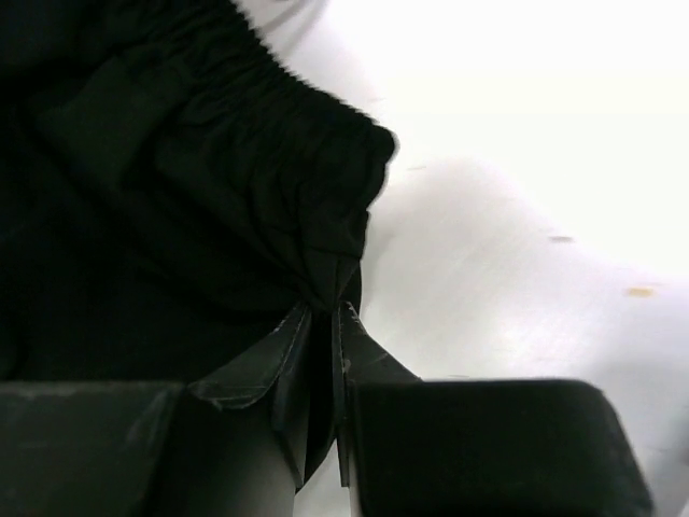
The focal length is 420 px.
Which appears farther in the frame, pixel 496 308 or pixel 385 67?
pixel 385 67

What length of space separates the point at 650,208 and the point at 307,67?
0.178m

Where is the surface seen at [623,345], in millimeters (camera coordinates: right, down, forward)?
(119, 35, 179)

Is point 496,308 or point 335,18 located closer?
point 496,308

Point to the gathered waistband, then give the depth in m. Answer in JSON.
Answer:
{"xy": [269, 163], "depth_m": 0.187}

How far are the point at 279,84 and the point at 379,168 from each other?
0.214 ft

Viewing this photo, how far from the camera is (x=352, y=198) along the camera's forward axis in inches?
7.24

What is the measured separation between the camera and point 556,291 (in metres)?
0.184

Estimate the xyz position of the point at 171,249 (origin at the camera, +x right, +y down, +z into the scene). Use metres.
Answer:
(-0.079, -0.007, 0.189)

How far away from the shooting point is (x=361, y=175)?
0.186 m

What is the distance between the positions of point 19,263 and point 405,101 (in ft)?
0.634

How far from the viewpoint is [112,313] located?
190 millimetres

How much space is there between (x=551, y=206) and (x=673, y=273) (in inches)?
2.43

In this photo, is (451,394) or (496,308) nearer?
(451,394)

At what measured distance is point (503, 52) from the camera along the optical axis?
215 mm

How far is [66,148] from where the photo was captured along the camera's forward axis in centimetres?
19.2

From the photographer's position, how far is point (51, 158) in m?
0.197

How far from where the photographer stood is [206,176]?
0.610ft
